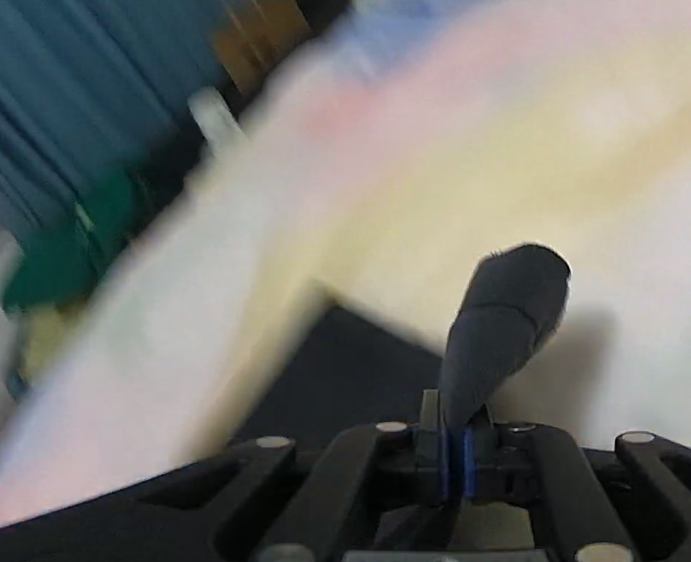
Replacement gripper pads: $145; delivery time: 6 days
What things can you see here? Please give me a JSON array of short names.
["black gripper", "dark grey fabric", "pastel-coloured surface", "flat black object with a corner", "blue curtain-like fabric", "green object", "brown box-like object"]
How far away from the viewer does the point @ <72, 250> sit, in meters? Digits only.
1.405
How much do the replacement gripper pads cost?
The replacement gripper pads cost $145.
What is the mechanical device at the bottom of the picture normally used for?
Gripping and holding objects
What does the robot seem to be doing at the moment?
It seems to be picking up or handling a piece of dark fabric.
